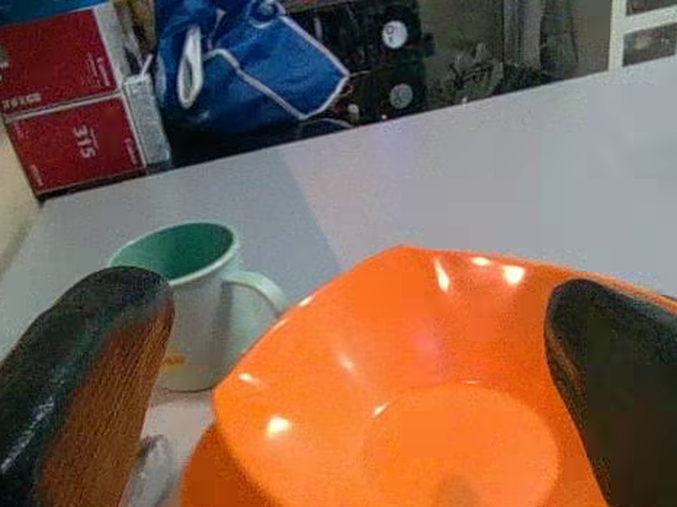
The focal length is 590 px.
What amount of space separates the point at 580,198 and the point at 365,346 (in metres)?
0.284

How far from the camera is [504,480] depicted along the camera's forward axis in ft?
0.834

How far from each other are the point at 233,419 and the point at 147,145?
610 mm

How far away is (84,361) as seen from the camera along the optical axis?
2.63 inches

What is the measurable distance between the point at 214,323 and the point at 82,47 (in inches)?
20.82

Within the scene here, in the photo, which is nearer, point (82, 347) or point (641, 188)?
point (82, 347)

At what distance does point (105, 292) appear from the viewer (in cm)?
7.9

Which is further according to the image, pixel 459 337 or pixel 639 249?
pixel 639 249

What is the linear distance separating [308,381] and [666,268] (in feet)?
0.850

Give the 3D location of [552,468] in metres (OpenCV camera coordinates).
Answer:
(0.090, 0.091, 0.254)

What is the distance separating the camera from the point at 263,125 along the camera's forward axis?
843mm

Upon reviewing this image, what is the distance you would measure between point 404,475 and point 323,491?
0.052 meters

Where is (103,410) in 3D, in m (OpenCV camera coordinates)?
(-0.029, 0.019, 0.072)

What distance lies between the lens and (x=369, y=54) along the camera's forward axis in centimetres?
103.7

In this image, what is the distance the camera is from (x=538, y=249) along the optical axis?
0.438m

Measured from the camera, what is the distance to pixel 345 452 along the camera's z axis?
10.57 inches

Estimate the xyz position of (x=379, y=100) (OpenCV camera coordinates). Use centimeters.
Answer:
(7.4, -27.4, 106.5)

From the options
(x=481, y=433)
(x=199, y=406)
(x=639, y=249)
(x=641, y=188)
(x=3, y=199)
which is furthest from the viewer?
(x=3, y=199)

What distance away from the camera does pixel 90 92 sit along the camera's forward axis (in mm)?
720

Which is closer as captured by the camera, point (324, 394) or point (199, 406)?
point (324, 394)

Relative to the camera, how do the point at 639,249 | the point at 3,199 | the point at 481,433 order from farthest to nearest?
the point at 3,199
the point at 639,249
the point at 481,433

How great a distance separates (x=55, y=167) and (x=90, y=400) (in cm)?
76.3

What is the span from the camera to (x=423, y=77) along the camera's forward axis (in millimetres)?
1071
